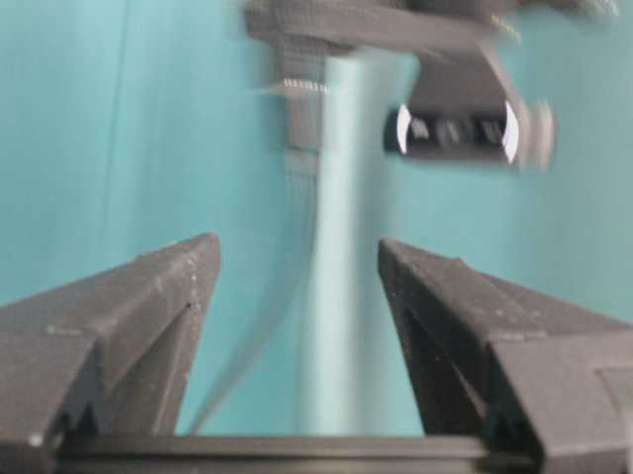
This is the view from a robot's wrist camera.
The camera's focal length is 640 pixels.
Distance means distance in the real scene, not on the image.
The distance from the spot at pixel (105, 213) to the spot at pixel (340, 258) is 23.0 cm.
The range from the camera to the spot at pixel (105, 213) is 39.2 cm.
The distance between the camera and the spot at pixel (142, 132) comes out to 39.9 cm.
